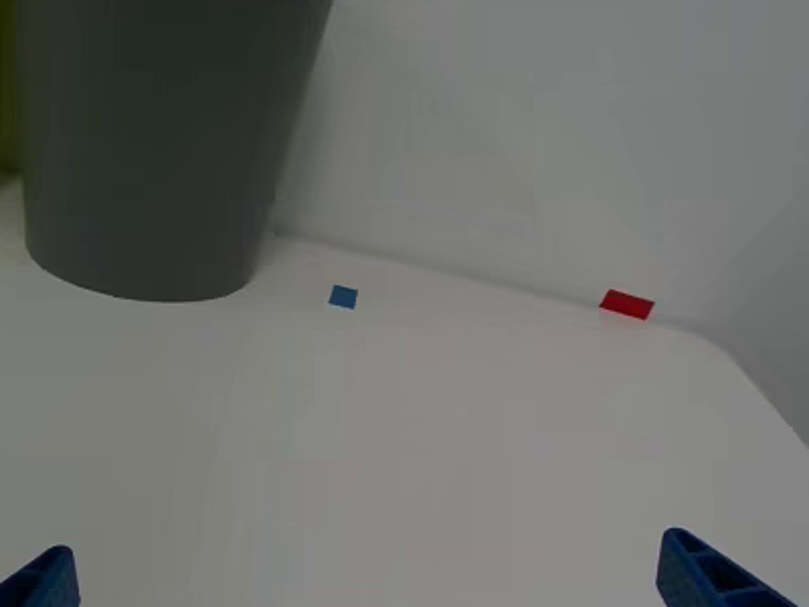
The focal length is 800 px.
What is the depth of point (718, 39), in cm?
60.2
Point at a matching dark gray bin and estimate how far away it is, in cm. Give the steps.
Pixel: (160, 94)
Edges: (20, 68), (288, 138)
Size in pixels = sqrt((288 - 20)**2 + (138 - 68)**2) = 277 px
Physical size ~ 16.1 cm
Distance = focal length * physical size / size in pixels = 800 * 16.1 / 277 = 46.5 cm
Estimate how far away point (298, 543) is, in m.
0.33
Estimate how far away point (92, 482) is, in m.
0.34
